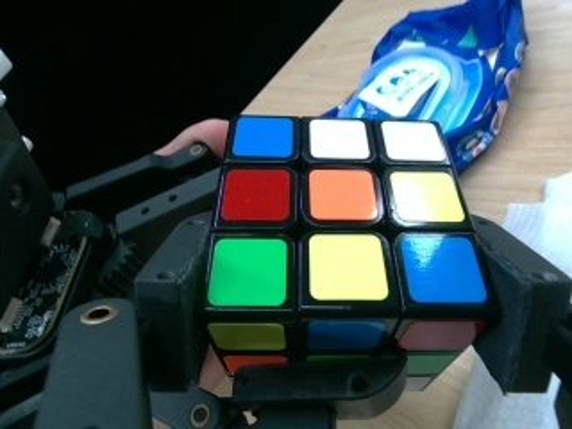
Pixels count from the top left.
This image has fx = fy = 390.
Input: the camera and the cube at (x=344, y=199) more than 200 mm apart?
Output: no
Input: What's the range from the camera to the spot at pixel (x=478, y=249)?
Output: approx. 7.6 cm
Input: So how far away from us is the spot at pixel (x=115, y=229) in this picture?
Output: approx. 13.2 cm
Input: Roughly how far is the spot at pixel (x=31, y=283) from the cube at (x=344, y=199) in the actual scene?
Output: approx. 9.5 cm
